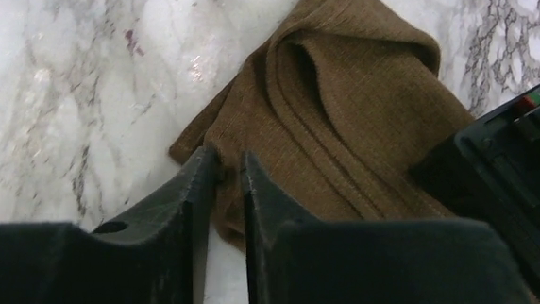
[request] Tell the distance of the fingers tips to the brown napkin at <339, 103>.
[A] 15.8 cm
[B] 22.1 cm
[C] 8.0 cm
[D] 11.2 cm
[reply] C
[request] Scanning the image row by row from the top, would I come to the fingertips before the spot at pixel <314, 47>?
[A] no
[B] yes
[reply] A
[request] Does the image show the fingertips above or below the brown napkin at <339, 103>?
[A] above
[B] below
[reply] B
